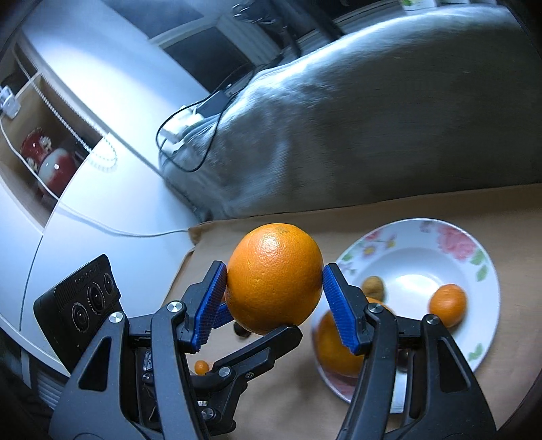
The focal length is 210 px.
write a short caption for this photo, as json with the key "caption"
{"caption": "a black robot gripper with blue fingertips holding an orange fruit near a floral plate"}
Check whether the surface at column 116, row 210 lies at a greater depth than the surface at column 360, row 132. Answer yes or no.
Yes.
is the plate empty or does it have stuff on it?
it has several pieces of what looks like fruit on it.
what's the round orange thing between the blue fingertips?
it looks like an orange or a similar citrus fruit.
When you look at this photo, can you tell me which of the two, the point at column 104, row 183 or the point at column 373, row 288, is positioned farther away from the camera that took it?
point at column 104, row 183
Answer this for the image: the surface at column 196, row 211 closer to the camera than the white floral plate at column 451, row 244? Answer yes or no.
No.
